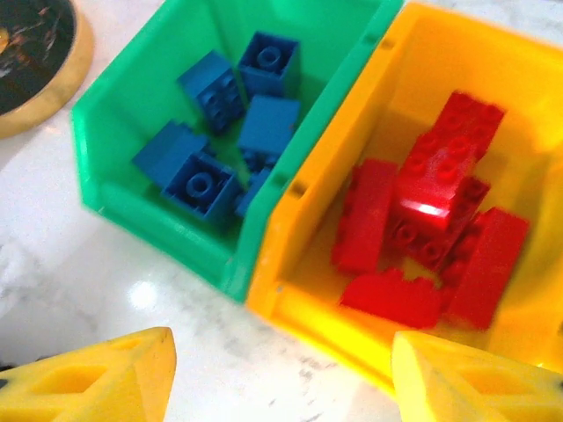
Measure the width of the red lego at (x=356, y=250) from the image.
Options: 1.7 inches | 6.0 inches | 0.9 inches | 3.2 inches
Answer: 0.9 inches
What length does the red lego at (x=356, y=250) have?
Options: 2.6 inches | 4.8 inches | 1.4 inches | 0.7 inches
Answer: 2.6 inches
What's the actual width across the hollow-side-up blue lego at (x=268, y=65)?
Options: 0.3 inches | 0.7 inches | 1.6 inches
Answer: 1.6 inches
